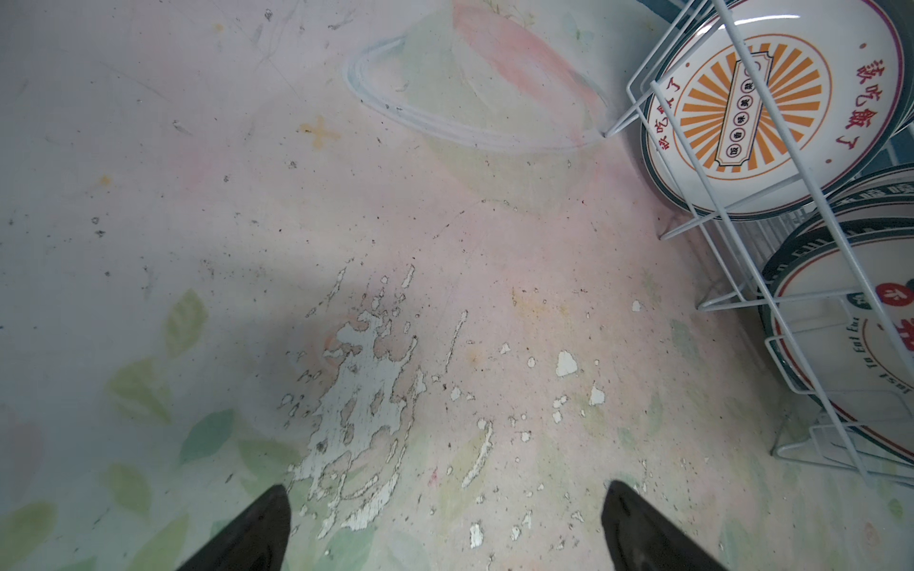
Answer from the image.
**Question:** For the next grasp on the rack near (732, 207), shift left or shift right?
**Answer:** Right.

**Question:** What forward distance along the gripper's axis separates the fingertips from the rack near (732, 207)?
**Answer:** 23.1 centimeters.

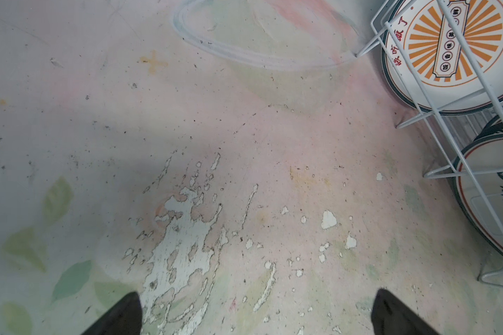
**Question:** For the next grasp on the dish rack near (497, 105), shift left or shift right?
**Answer:** Right.

**Question:** What forward distance along the gripper's axis separates the fingertips from the dish rack near (497, 105)?
**Answer:** 15.8 centimeters.

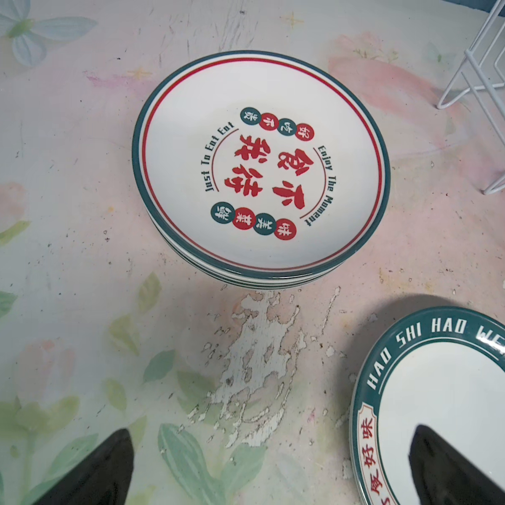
**Question:** For the next grasp on the green-rimmed plate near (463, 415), shift left or shift right?
**Answer:** Right.

**Question:** What forward distance along the gripper's axis separates the fingertips from the green-rimmed plate?
**Answer:** 9.3 centimeters.

